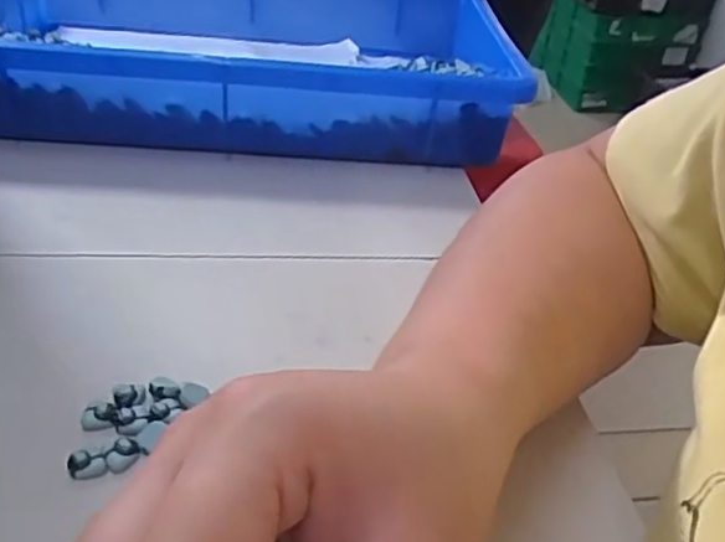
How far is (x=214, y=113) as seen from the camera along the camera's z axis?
46.6 cm

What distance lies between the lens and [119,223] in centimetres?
40.1

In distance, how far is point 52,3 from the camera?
635 millimetres

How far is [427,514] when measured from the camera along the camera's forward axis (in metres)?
0.155

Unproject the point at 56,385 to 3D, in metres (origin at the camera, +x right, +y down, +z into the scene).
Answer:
(-0.118, 0.044, 0.300)

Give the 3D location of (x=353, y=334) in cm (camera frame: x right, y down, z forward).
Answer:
(-0.4, 2.8, 34.2)

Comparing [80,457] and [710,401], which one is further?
[80,457]

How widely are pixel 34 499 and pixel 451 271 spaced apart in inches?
6.33

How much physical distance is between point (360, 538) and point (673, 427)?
348 millimetres

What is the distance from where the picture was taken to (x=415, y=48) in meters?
0.672

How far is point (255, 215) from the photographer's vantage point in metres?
0.429

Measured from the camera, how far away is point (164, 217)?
415 millimetres

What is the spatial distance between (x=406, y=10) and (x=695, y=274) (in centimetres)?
42.7

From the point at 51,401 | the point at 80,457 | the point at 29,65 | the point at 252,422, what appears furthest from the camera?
the point at 29,65

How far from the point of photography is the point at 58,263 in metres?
0.369

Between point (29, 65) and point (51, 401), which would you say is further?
point (29, 65)

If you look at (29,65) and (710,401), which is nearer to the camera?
(710,401)

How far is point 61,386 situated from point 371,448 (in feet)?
0.624

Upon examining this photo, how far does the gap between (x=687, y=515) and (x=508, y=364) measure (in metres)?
0.066

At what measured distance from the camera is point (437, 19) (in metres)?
0.651

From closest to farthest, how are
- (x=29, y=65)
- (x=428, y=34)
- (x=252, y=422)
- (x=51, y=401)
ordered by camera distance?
(x=252, y=422), (x=51, y=401), (x=29, y=65), (x=428, y=34)

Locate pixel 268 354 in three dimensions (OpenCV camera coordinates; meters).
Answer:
(-0.040, 0.036, 0.333)

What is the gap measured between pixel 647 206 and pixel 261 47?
438 millimetres
